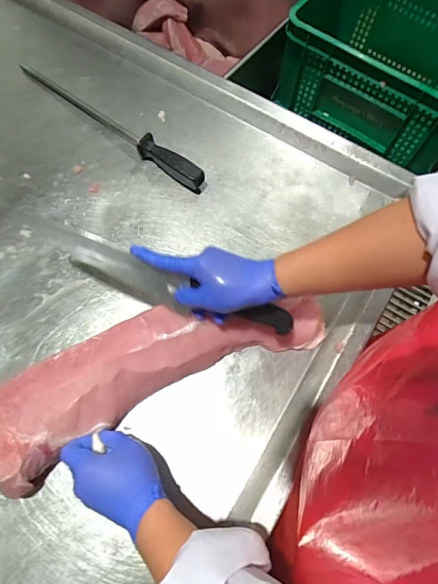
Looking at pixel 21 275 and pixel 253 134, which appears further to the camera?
pixel 253 134

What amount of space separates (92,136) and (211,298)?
395mm

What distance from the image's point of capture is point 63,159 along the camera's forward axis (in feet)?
2.104

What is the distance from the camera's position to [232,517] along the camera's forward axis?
46.8 centimetres

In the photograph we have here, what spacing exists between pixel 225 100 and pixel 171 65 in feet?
0.384

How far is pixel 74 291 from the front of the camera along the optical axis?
57.2 cm

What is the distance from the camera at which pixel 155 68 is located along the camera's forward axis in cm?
69.9

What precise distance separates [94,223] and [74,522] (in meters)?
0.414

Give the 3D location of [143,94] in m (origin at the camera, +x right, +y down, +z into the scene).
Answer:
(-0.135, -0.354, 0.692)

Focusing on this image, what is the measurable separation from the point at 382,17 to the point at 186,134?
34.68 inches

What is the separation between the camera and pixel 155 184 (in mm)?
643

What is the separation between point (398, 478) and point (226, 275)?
254 millimetres

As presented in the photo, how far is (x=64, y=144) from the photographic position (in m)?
0.647

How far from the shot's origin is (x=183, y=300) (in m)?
0.468

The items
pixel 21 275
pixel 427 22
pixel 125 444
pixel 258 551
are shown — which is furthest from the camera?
pixel 427 22

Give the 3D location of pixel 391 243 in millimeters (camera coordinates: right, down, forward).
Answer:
(170, -48, 382)

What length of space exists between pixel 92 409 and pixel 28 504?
14.4cm

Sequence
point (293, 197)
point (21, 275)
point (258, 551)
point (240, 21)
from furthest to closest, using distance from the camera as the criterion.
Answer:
point (240, 21)
point (293, 197)
point (21, 275)
point (258, 551)

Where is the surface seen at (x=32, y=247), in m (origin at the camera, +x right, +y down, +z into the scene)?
(-0.288, -0.068, 0.596)

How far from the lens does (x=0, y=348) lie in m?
0.540

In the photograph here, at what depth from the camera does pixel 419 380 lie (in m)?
0.278

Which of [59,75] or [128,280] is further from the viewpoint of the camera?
[59,75]

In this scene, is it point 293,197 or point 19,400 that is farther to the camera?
point 293,197
